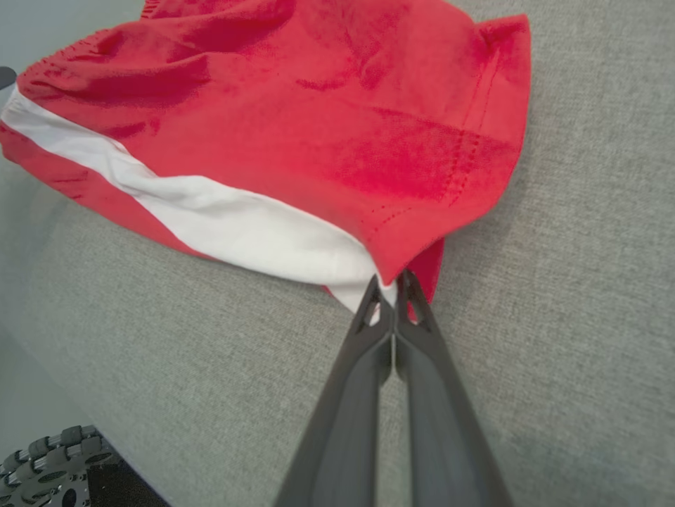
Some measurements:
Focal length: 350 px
The spot at pixel (576, 324) and the spot at pixel (204, 282): which one is nearer to the camera? Reply in plain English. -> Comparing how far the spot at pixel (576, 324) and the spot at pixel (204, 282) are from the camera, the nearer is the spot at pixel (576, 324).
Find the depth of the spot at pixel (150, 432). (Unit: cm) No need to be exact. Reply in plain English. -> Looking through the camera, the spot at pixel (150, 432) is about 17 centimetres away.
the depth at the spot at pixel (24, 308) (cm)? No need to be exact. Reply in plain English. -> The distance between the lens and the spot at pixel (24, 308) is 27 centimetres.
What is the distance between the spot at pixel (630, 67) and the spot at pixel (294, 58), measured point to point (cm)? No need to be exact. Reply in plain English. -> Measured in 3D, the distance from the spot at pixel (630, 67) to the spot at pixel (294, 58) is 15 centimetres.
distance camera the spot at pixel (618, 52)
(Unit: cm) No need to be exact. Reply in plain English. -> The depth of the spot at pixel (618, 52) is 12 centimetres.
